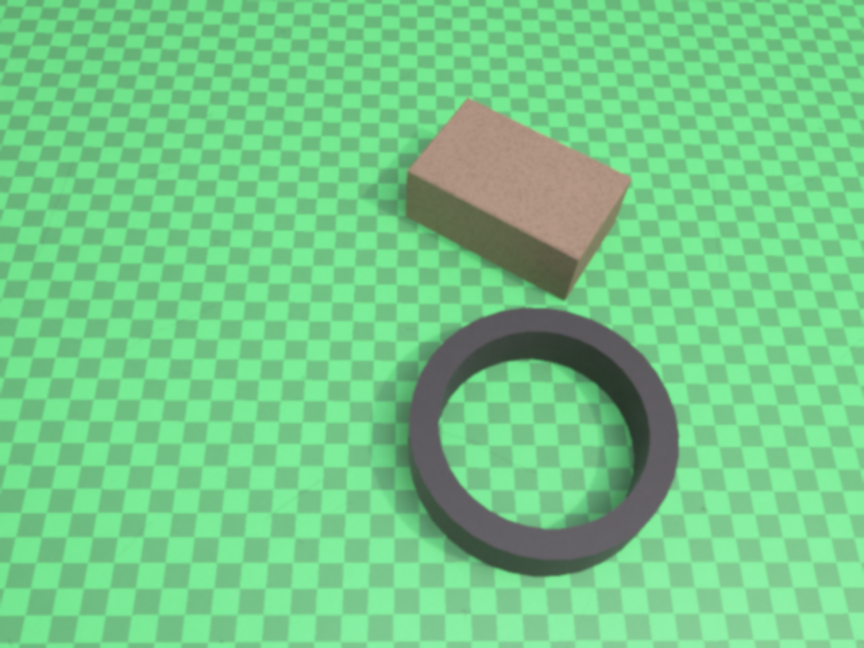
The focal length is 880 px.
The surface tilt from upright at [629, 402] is 0°.
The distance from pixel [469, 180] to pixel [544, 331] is 7.1 cm.
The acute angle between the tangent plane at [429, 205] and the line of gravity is 0°.
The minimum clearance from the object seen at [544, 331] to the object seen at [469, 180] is 1.9 cm.
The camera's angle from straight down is 29°.
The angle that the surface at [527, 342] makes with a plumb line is 0°.
